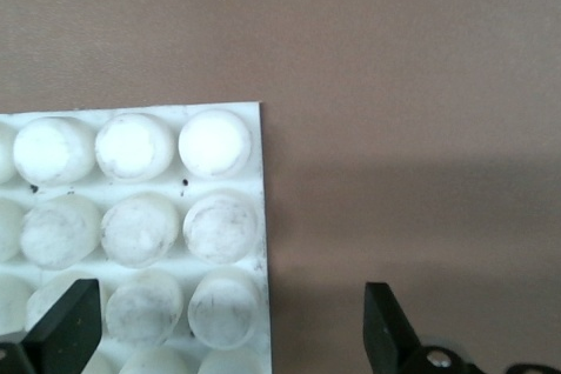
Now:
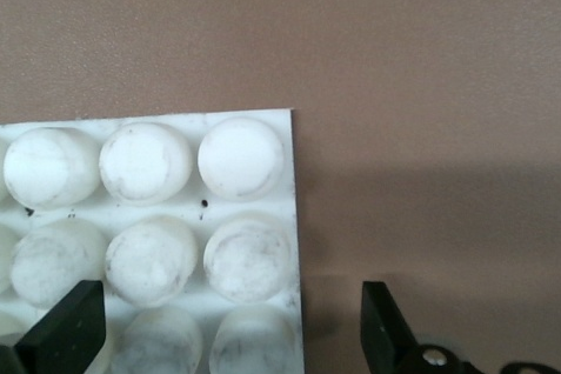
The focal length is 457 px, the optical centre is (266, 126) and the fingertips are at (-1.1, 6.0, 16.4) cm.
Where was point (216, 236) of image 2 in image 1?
[194, 209]
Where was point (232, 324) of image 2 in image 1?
[207, 282]
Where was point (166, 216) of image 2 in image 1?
[152, 193]
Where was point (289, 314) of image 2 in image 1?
[257, 276]
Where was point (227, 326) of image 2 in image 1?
[203, 284]
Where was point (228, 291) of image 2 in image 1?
[203, 255]
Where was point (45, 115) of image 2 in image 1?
[47, 106]
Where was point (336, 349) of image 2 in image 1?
[298, 307]
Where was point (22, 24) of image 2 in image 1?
[26, 26]
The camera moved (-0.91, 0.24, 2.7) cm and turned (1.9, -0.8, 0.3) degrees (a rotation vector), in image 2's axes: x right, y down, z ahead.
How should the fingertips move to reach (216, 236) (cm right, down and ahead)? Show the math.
In image 1: (194, 209)
Lens distortion: small, but the point shifts too little to triangulate reliably
Depth by eye ≈ 14.6 cm
Right of the camera = (x − centre x) × depth / focal length = (216 − 266) × 14.6 / 457 = -1.6 cm
Down from the camera = (y − centre y) × depth / focal length = (236 − 126) × 14.6 / 457 = 3.5 cm
From the fingertips = (right, down, depth) − fingertips = (-1.6, 3.5, 14.6) − (-1.1, 6.0, 16.4) = (-0.5, -2.5, -1.8) cm
Would the fingertips close on that exact spot? no
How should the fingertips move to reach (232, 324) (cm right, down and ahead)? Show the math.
In image 1: (207, 282)
Lens distortion: small
Corrected for the turn = (207, 282) rotated by (-1.9, 0.8, -0.3) degrees = (214, 299)
Parallax in y = 299 − 324 = -25 px
Pixels from centre = 299 − 126 = 173 px
Depth = (focal length × move down − pixels from centre × move ahead) / parallax = (457 × 0.24 − 173 × 2.7) / (-25) = (109.68 − 467.1) / (-25) = -357.42 / (-25) = 14.3 cm
Right of the camera = (x − centre x) × depth / focal length = (232 − 266) × 14.3 / 457 = -1.1 cm
Down from the camera = (y − centre y) × depth / focal length = (324 − 126) × 14.3 / 457 = 6.2 cm
From the fingertips = (right, down, depth) − fingertips = (-1.1, 6.2, 14.3) − (-1.1, 6.0, 16.4) = (0.0, 0.2, -2.1) cm
Would the fingertips close on that exact spot? yes
